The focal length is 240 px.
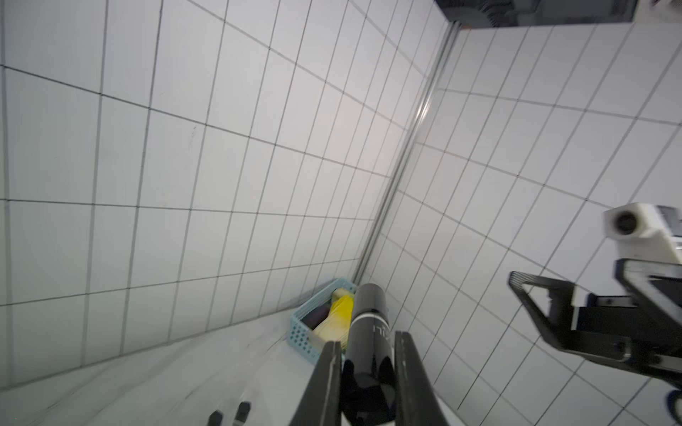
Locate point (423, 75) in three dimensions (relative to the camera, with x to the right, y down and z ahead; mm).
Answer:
(218, -405, 744)

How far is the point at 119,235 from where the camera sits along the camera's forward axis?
1.348 ft

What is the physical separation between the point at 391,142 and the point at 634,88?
1.759 feet

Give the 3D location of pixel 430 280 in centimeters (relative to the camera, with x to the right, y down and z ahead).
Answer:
(24.4, 19.7, 75.5)

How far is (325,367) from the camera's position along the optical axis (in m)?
0.073

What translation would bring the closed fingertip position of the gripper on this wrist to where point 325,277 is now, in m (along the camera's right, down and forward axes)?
(-0.098, 0.163, 0.761)

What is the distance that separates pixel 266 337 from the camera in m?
0.620

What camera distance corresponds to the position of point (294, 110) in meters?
0.533

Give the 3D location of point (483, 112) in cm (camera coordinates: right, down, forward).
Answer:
(36.5, -26.6, 66.9)

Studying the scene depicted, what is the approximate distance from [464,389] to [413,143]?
2.326ft

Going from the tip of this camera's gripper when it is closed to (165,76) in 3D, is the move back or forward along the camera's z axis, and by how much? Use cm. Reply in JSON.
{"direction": "forward", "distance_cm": 27.2}

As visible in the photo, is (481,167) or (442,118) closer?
(481,167)

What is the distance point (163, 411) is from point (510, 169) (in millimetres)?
875

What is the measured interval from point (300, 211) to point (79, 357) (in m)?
0.490

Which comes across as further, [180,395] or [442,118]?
[442,118]

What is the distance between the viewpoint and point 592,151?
520 mm

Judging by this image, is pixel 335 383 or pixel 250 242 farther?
pixel 250 242

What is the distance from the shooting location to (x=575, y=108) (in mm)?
541

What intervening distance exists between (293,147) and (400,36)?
399 mm

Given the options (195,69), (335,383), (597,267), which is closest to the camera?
(335,383)

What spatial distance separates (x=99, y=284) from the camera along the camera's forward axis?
420 millimetres

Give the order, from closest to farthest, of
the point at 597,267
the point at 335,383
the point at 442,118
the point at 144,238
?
the point at 335,383 < the point at 144,238 < the point at 597,267 < the point at 442,118

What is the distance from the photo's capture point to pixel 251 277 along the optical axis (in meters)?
0.637

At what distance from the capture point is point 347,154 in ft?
2.262

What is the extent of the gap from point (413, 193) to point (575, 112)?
1.394 feet

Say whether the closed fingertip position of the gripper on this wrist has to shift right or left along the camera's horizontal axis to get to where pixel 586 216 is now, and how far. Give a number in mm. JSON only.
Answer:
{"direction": "right", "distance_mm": 509}

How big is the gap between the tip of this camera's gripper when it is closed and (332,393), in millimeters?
31
